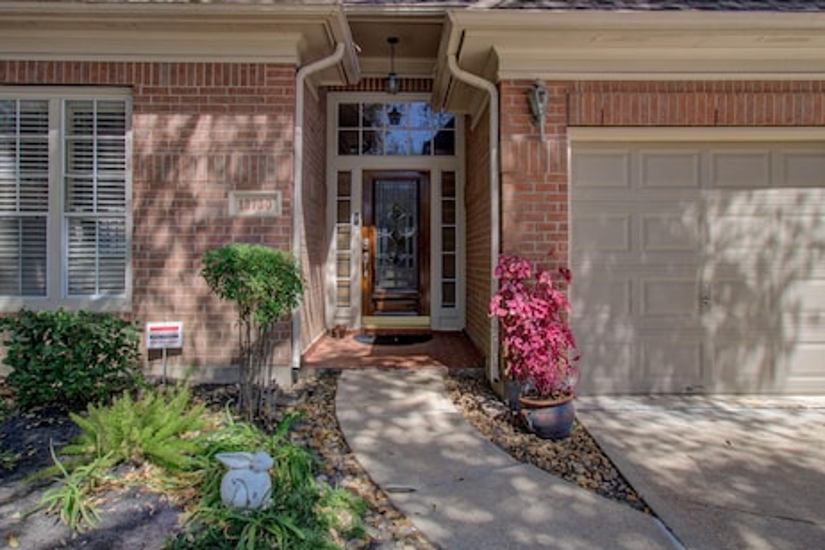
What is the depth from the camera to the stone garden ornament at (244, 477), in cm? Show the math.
Edges: (244, 451), (244, 509)
Real size across the view ~ 26.4 cm
Size in the image = 509 - 451 = 58 px
Focal length ~ 540 px
Depth = focal length * real size / size in the image = 540 * 26.4 / 58 = 245.8 cm
